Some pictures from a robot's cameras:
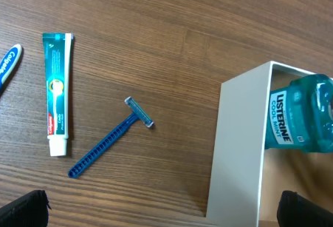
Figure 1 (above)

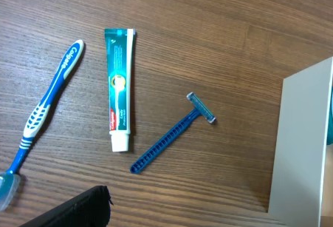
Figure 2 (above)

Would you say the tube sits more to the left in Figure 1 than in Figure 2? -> yes
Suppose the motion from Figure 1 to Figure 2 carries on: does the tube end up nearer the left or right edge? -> right
